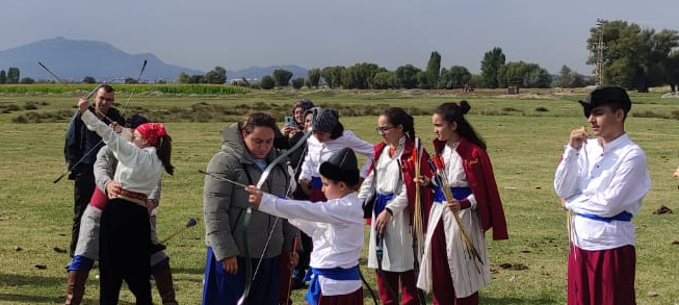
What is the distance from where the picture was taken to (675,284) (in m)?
11.2

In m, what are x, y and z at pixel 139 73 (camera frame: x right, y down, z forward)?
(-2.01, -0.80, 8.91)

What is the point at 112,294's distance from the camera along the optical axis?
777cm

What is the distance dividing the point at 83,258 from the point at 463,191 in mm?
3481

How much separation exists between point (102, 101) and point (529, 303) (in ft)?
16.1

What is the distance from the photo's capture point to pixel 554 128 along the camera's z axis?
144 ft

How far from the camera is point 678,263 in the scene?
12.6 m

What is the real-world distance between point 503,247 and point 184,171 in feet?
37.2

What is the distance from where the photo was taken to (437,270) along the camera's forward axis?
816 cm

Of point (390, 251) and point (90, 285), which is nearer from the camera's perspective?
point (390, 251)

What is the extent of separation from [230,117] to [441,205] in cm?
4434

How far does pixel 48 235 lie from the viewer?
43.4ft

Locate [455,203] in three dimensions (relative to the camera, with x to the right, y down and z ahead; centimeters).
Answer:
(95, 43, 806)

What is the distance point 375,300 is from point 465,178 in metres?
1.33

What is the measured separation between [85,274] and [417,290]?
3090 mm

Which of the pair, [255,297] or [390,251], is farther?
[390,251]

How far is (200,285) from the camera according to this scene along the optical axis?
10.3m

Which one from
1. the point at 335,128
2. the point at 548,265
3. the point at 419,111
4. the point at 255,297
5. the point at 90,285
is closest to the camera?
the point at 255,297

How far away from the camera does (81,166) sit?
9234 mm

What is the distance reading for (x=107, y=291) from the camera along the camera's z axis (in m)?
7.74

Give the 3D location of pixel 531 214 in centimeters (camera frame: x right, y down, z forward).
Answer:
(326, 109, 1690)

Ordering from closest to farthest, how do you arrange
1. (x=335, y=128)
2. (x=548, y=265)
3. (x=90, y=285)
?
(x=335, y=128), (x=90, y=285), (x=548, y=265)

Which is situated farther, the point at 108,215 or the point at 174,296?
the point at 174,296
